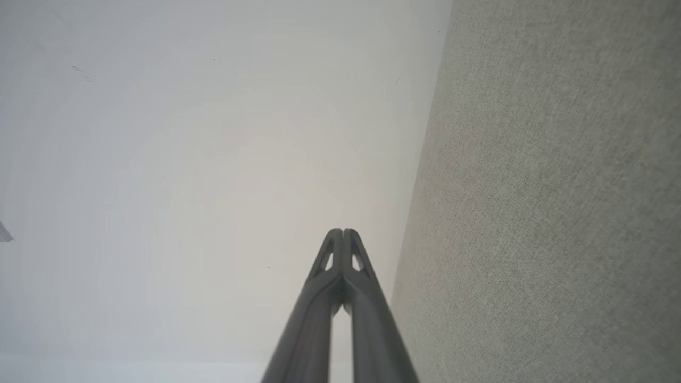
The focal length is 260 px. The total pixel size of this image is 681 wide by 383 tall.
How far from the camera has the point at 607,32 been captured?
0.359 feet

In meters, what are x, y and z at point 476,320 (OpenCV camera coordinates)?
(0.106, 0.084, 0.203)

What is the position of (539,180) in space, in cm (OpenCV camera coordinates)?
(11.3, -1.8, 14.8)

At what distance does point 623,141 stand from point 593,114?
1.9 centimetres

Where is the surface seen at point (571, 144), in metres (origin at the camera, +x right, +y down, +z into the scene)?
(0.116, -0.034, 0.129)

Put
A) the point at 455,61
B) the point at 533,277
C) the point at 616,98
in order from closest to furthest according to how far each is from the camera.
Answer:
1. the point at 616,98
2. the point at 533,277
3. the point at 455,61

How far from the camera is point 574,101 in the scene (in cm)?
12.6

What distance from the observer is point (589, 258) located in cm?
12.0

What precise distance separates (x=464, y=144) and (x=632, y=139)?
124 mm

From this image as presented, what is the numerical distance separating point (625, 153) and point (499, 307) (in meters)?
0.12

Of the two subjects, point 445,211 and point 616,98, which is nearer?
point 616,98

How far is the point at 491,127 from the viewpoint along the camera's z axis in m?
0.19

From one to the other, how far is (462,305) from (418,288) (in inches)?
3.91

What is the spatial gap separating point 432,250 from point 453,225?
5.0 cm

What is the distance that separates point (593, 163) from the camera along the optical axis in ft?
0.39

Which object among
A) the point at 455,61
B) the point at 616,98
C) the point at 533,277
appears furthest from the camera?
the point at 455,61

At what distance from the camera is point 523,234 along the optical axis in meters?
0.16

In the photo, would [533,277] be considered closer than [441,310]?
Yes

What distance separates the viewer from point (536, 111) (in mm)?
148

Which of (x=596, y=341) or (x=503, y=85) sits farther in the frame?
(x=503, y=85)

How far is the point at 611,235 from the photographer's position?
11.1 centimetres

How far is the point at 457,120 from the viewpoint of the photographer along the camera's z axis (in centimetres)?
23.7

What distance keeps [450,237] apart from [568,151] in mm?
125
